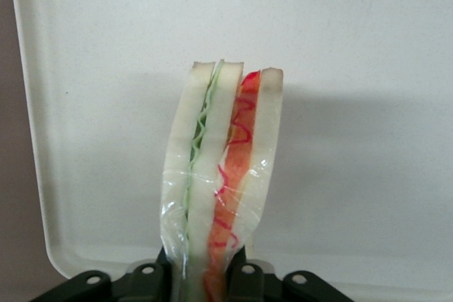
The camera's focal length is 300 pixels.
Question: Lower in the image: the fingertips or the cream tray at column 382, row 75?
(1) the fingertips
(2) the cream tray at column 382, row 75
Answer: 1

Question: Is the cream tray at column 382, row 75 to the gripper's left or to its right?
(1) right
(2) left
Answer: 1

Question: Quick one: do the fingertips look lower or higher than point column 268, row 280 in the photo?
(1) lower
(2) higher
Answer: 2

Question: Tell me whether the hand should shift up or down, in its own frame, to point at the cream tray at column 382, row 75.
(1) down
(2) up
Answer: 2

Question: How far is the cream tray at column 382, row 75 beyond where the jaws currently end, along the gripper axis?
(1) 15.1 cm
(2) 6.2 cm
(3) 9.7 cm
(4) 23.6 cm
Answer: 2

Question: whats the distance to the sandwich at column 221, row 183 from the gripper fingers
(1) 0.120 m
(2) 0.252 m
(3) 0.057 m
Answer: 3

